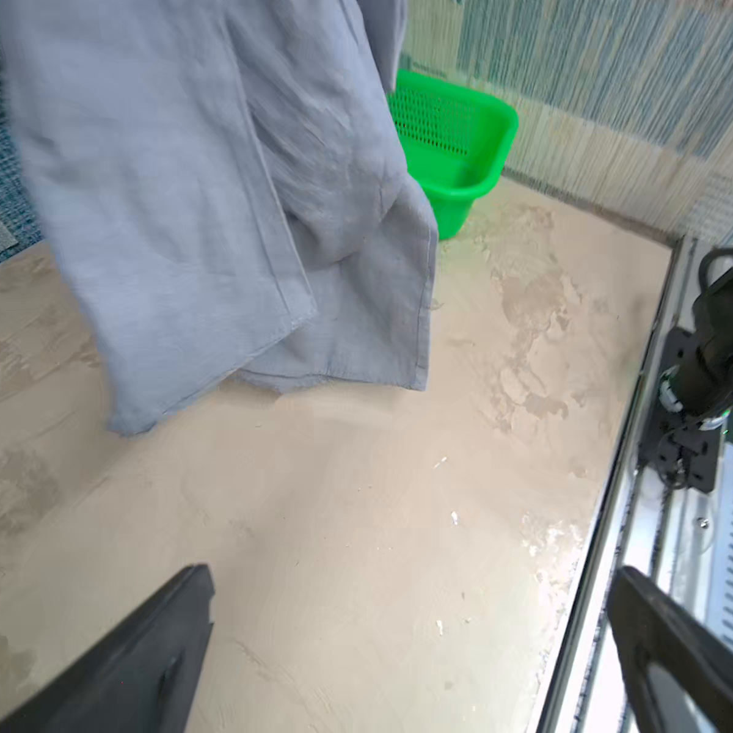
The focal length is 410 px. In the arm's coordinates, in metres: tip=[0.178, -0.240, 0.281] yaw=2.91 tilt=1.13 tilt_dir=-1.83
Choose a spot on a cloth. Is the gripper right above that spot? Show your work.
Cloth: at (233, 209)
Where the gripper would land: (378, 667)
Error right in the image ≈ -0.091 m
Error up in the image ≈ 0.179 m
Image right, in the arm's axes = (cos(yaw), sin(yaw)) = (cos(2.91), sin(2.91)) = (-0.973, 0.230)
Image up, in the arm's axes = (-sin(yaw), cos(yaw)) = (-0.230, -0.973)
Move = error right × image right + error up × image up = -0.091 × (-0.973, 0.230) + 0.179 × (-0.230, -0.973) = (0.047, -0.195) m
New position = tip + move = (0.178, -0.240) + (0.047, -0.195) = (0.225, -0.435) m
Distance to move = √(0.047² + (-0.195)²) = 0.201 m
Lined up (within 0.02 m)? 0.201 ≥ 0.02, so no
